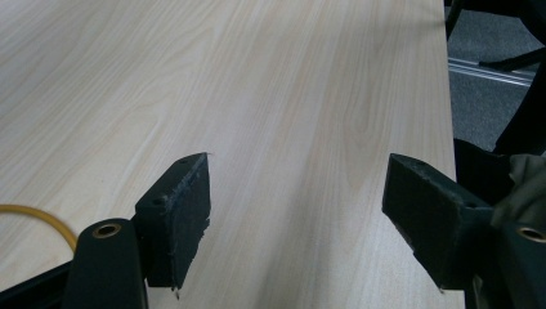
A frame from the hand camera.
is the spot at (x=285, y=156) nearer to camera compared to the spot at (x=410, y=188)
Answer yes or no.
no
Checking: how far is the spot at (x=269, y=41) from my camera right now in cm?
28 cm
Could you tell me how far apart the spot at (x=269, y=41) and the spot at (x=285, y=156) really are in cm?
14 cm
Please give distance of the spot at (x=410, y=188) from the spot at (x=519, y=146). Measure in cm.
50 cm
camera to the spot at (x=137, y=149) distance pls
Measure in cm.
21 cm
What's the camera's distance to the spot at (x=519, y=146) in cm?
44 cm
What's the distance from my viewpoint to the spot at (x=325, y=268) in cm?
17 cm
